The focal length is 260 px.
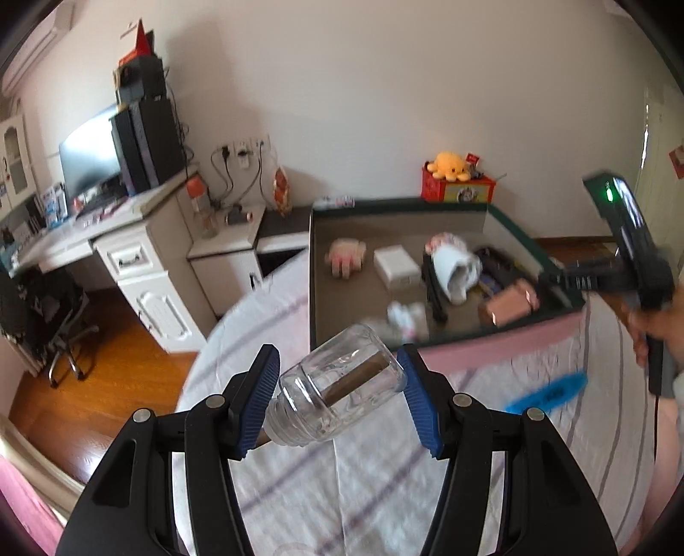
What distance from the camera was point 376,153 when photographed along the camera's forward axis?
1139mm

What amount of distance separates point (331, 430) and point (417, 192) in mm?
1366

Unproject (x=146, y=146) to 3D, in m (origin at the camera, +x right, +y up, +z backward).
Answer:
(-0.698, 0.498, -0.687)

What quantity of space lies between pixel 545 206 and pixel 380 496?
6.648 feet

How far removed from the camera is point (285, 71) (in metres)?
0.853

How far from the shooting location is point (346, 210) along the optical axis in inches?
13.87

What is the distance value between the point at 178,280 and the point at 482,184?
54.38 inches

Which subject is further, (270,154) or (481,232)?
(270,154)

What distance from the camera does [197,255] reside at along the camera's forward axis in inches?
37.54

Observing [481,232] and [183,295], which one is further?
[183,295]

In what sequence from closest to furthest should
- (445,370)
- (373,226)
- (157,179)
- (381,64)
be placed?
(445,370), (373,226), (157,179), (381,64)

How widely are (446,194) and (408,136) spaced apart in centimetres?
34.1

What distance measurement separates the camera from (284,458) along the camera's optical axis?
161mm

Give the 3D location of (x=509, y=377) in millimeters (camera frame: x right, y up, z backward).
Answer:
(161, -89, -194)

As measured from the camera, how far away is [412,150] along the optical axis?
3.731 feet

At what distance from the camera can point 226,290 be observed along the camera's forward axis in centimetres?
108.2

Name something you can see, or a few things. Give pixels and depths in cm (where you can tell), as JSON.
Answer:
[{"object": "clear glass jar", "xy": [342, 398]}, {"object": "round table", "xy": [385, 492], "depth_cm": 13.7}, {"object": "monitor", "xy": [90, 150]}, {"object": "pink box", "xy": [505, 342], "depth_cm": 18.5}, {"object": "blue highlighter", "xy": [549, 394], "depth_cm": 16.0}]

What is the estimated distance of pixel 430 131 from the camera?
107.8 centimetres
